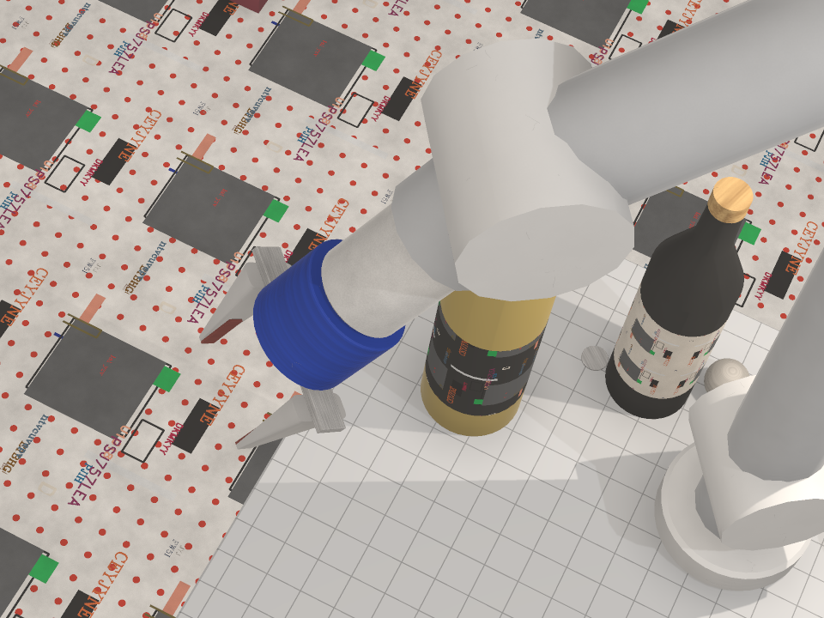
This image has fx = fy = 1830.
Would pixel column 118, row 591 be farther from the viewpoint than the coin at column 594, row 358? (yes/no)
yes
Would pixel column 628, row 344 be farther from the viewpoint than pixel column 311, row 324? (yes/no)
yes
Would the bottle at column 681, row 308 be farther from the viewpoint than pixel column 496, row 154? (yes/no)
yes
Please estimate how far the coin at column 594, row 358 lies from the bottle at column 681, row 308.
20 cm
